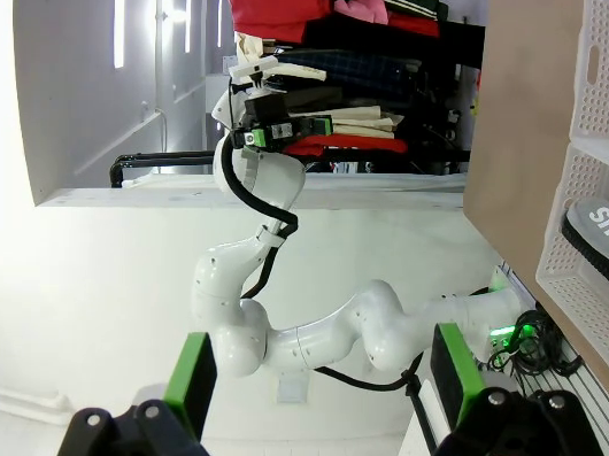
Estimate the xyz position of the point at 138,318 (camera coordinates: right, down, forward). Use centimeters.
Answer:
(-95.0, 52.1, 222.9)

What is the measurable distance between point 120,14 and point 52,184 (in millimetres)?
1636

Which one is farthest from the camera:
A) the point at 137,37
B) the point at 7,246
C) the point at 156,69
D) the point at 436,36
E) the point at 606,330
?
the point at 156,69

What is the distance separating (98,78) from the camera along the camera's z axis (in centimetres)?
263.4

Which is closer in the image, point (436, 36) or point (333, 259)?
point (436, 36)

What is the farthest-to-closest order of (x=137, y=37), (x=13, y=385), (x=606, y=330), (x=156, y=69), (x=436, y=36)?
1. (x=156, y=69)
2. (x=137, y=37)
3. (x=13, y=385)
4. (x=436, y=36)
5. (x=606, y=330)

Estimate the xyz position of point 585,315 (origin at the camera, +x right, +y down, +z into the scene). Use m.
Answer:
(0.369, 0.118, 0.456)

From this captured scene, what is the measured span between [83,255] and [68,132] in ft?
2.698

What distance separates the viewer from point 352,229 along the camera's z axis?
1.967 meters

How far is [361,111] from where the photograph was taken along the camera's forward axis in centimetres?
195.0

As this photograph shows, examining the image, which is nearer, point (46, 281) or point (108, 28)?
point (46, 281)

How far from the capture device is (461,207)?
77.91 inches

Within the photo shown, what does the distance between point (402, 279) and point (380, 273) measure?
0.126 meters

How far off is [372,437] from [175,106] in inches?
161.63

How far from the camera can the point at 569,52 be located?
520mm

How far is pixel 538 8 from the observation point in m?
0.577

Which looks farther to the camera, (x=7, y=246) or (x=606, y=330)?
(x=7, y=246)

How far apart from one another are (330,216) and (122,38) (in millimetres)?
2449

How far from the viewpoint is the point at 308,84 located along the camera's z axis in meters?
1.859

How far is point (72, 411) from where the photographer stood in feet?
8.631

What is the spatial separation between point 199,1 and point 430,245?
17.034ft

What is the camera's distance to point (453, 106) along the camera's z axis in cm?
313.9

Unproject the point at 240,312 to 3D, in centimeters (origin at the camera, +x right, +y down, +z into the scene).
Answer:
(-12.9, 17.1, 82.5)
